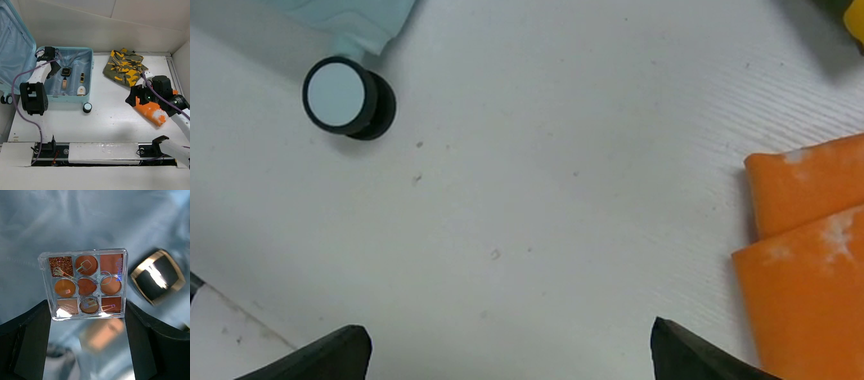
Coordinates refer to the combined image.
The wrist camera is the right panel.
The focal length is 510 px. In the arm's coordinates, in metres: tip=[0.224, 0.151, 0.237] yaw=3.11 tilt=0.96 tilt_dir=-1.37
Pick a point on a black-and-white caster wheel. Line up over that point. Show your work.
Black-and-white caster wheel: at (344, 97)
Going straight down, the gripper lands at: (618, 310)
Offset right in the image ≈ -0.185 m
Offset up in the image ≈ 0.155 m
Image right, in the arm's axes = (cos(yaw), sin(yaw)) = (cos(3.11), sin(3.11)) = (-1.000, 0.032)
Image up, in the arm's axes = (-sin(yaw), cos(yaw)) = (-0.032, -1.000)
Move = offset right · image right + offset up · image up = -0.185 · (-1.000, 0.032) + 0.155 · (-0.032, -1.000) = (0.180, -0.161) m
New position = tip + move = (0.224, 0.151) + (0.180, -0.161) = (0.404, -0.010) m
Length of the move = √(0.180² + (-0.161)²) = 0.241 m
Already lined up (within 0.02 m)? 0.241 ≥ 0.02, so no
